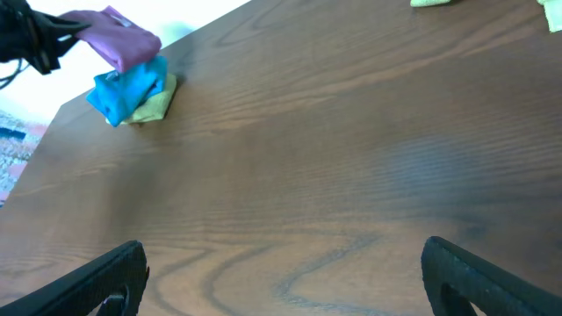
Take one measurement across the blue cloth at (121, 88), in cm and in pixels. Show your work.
Actual size ≈ 16.7 cm
Endpoints: (96, 108), (163, 57)
Size in the image = √((163 − 96)² + (108 − 57)²) = 84 px
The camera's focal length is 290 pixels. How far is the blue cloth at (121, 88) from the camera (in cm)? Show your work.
Distance from the camera = focal length × actual size / size in the image = 290 × 16.7 / 84 = 57.7 cm
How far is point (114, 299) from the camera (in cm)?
8.3
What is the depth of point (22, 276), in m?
0.55
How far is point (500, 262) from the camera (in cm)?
20.6
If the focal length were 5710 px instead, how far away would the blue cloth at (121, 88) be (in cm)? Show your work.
Distance from the camera = focal length × actual size / size in the image = 5710 × 16.7 / 84 = 1135.2 cm
